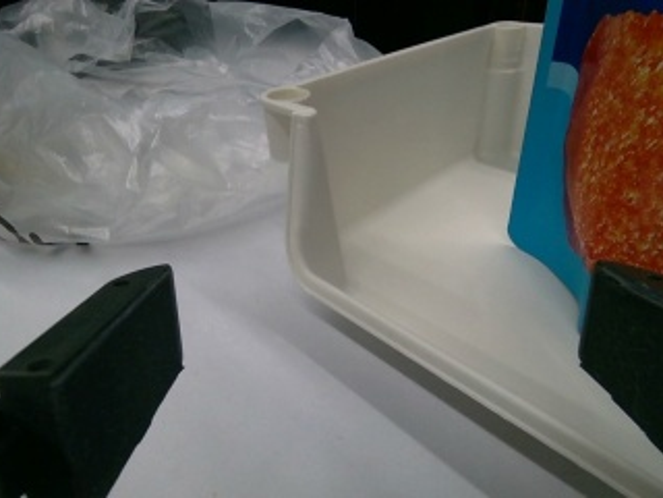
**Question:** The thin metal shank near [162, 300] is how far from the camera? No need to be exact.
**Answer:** The camera can't see the thin metal shank from here.

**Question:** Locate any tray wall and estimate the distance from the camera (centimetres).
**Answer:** [400, 239], 23cm

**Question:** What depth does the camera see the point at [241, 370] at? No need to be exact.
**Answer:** 17cm

